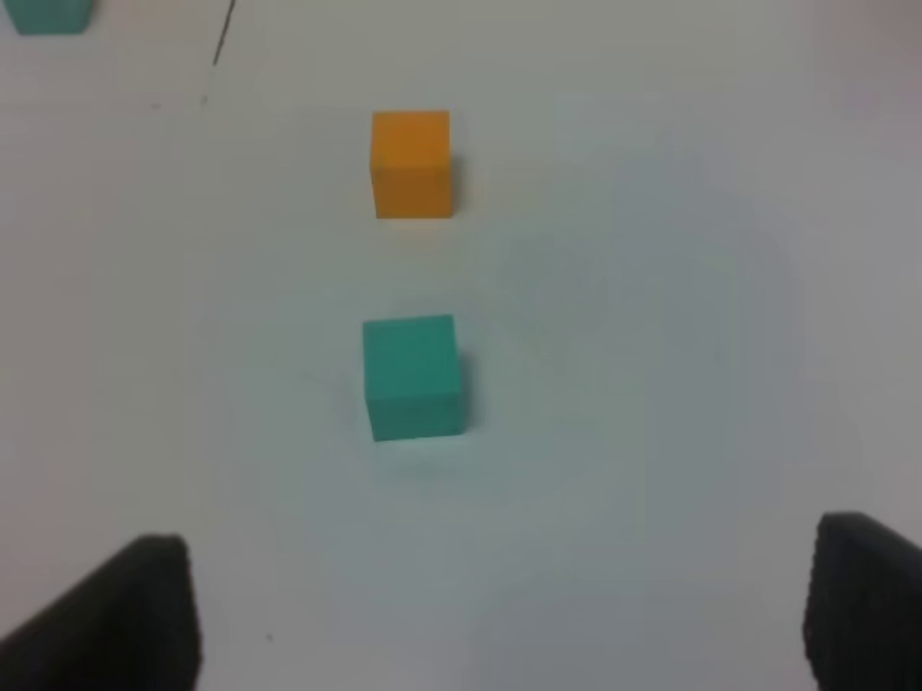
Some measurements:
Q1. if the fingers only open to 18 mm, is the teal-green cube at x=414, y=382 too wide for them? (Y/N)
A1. Y

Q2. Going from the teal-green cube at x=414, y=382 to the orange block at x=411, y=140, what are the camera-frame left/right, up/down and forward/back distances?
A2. 6 mm left; 120 mm up; 79 mm forward

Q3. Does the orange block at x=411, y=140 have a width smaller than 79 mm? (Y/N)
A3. Y

